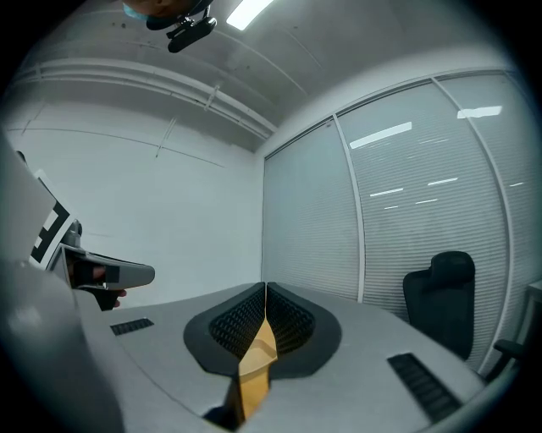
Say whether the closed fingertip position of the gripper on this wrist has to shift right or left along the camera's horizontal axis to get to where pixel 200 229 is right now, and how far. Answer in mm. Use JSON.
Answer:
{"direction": "left", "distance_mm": 689}

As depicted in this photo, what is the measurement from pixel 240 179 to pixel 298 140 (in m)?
0.829

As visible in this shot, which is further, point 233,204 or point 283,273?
point 233,204

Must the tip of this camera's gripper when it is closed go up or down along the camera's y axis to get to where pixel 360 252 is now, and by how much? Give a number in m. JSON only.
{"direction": "down", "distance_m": 0.171}

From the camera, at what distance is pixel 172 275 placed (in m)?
0.933

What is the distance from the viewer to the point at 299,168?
119.9cm

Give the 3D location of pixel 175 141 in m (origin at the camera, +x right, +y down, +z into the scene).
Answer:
(-1.036, -0.836, 1.082)

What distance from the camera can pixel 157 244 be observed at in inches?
35.28

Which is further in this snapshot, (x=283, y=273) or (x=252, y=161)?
(x=252, y=161)

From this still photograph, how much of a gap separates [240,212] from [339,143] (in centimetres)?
124.6

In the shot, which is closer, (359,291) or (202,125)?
(359,291)

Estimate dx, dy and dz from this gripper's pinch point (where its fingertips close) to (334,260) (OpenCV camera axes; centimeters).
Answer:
(46.7, 25.8, 74.7)

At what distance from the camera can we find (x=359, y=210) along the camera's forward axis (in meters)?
0.773

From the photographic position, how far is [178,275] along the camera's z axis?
3.173ft

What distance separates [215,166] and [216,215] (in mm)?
584

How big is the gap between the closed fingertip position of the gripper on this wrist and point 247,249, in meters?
1.446

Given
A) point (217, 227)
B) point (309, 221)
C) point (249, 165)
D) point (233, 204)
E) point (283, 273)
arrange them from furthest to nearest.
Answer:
1. point (249, 165)
2. point (233, 204)
3. point (217, 227)
4. point (283, 273)
5. point (309, 221)

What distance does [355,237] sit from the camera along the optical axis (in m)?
0.778

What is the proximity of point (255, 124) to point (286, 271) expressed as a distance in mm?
1757

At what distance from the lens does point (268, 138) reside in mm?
1596

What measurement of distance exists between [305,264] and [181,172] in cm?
147.0

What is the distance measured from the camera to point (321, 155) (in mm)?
1040

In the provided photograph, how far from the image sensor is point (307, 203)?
108.4 cm

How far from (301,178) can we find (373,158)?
25.02 inches

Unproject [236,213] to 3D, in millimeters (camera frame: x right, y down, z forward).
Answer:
(-400, -56, 1465)

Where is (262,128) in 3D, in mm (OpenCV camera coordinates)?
(-106, -1192, 1502)

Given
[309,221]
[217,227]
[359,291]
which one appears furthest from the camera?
[217,227]
